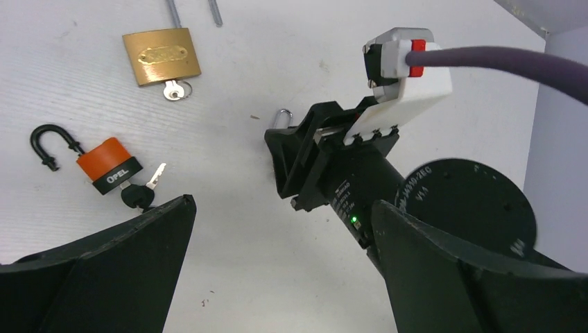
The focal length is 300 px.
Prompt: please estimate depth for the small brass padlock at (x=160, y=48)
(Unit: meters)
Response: Maybe 0.310 meters.

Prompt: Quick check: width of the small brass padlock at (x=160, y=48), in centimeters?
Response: Around 6.6 centimeters across.

